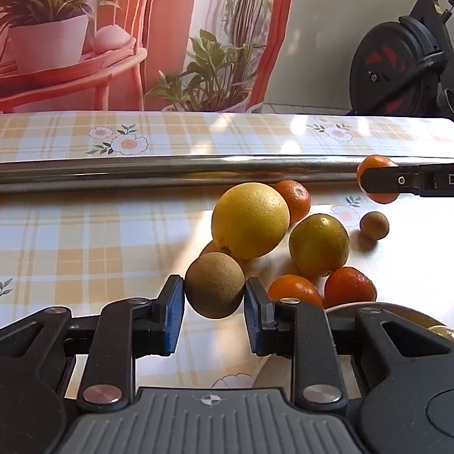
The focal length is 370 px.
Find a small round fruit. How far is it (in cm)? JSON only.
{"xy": [214, 276], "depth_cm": 14.3}
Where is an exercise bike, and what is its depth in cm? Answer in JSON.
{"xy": [405, 71], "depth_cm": 108.0}
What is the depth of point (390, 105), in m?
1.20
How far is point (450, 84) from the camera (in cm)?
95.3
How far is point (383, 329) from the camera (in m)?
0.08
